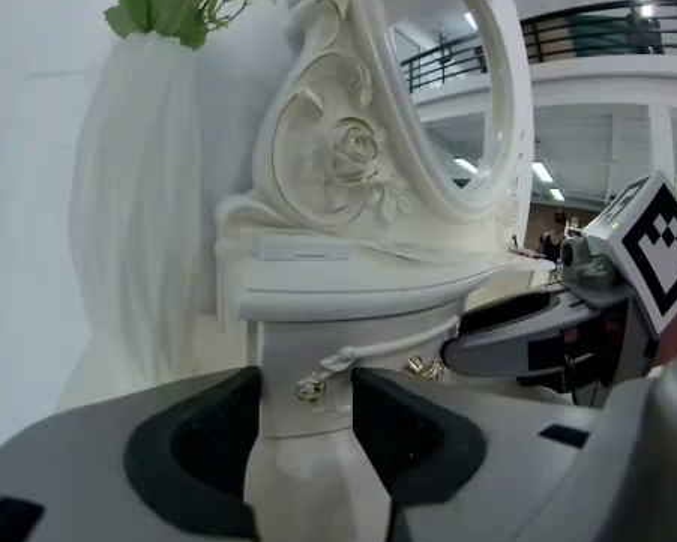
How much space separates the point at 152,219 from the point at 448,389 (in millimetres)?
135

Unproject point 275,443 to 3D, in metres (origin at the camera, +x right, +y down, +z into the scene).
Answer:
(-0.030, 0.091, 0.099)

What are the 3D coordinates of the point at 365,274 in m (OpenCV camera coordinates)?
(0.015, 0.002, 0.129)

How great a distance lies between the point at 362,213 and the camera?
24.9cm

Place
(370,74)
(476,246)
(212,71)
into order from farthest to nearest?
1. (476,246)
2. (370,74)
3. (212,71)

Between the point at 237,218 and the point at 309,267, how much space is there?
96mm

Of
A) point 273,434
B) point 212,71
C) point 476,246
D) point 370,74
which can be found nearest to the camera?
point 273,434

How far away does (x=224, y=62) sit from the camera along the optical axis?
157 millimetres

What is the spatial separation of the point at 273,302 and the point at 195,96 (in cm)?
22.1

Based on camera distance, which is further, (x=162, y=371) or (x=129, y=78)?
(x=162, y=371)

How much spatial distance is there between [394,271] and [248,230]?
123mm

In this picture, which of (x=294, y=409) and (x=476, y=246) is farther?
(x=476, y=246)

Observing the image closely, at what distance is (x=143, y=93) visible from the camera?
2.36 inches

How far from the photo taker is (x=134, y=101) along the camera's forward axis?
0.06 metres

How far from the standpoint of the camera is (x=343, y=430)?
0.364 ft

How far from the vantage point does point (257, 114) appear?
191 mm

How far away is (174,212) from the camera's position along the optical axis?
86mm

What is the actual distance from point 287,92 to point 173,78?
120 millimetres

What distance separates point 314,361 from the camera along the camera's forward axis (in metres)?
0.10

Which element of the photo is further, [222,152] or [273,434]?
[222,152]

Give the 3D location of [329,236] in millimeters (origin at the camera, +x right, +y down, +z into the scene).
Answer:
(-9, -35, 230)

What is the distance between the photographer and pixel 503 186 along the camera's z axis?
0.45 meters

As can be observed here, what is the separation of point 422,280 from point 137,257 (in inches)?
5.93
